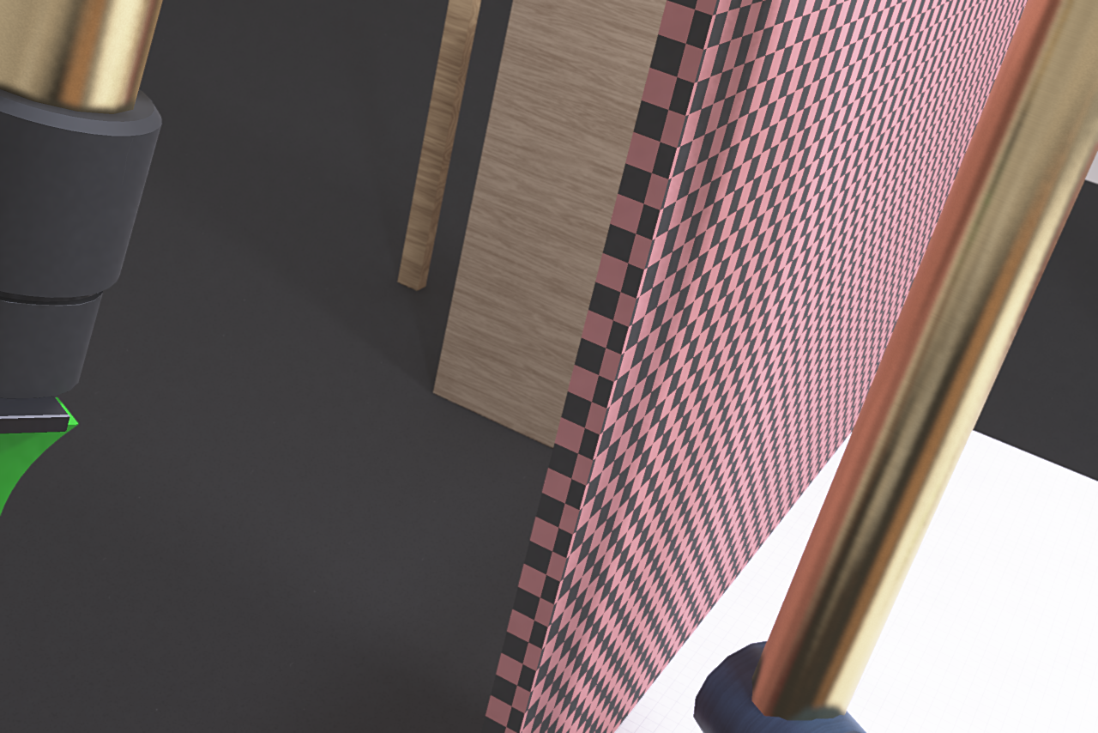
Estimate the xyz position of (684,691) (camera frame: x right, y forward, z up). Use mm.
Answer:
(94, 970, -225)

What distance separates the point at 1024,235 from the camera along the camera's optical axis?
600 mm

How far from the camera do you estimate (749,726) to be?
2.376 ft

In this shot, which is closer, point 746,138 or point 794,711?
point 746,138

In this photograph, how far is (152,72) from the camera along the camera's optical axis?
3937mm

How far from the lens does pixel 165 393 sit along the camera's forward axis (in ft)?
8.003

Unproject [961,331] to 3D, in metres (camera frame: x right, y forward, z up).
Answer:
(0.182, 0.621, 0.015)

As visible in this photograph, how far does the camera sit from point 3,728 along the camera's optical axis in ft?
5.524

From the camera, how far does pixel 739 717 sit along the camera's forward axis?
731 millimetres

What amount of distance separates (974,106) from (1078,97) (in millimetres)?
712

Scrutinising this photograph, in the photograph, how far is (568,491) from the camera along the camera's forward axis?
0.644 meters

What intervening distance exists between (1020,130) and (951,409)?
129mm

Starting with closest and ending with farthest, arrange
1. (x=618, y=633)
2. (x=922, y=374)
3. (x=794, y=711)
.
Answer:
1. (x=922, y=374)
2. (x=794, y=711)
3. (x=618, y=633)

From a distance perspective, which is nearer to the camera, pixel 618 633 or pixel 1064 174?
pixel 1064 174

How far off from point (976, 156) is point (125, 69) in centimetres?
37.0

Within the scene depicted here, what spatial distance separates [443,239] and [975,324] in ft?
9.023

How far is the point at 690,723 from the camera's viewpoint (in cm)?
94.1

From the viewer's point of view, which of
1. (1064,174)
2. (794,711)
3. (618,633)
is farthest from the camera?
(618,633)

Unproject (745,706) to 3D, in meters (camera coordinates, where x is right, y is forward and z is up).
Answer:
(0.103, 0.732, -0.177)

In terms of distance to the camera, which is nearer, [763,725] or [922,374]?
[922,374]

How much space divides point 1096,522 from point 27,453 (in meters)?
1.132

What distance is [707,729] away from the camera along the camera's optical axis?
0.755 meters

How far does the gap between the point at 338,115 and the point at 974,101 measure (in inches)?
114.88
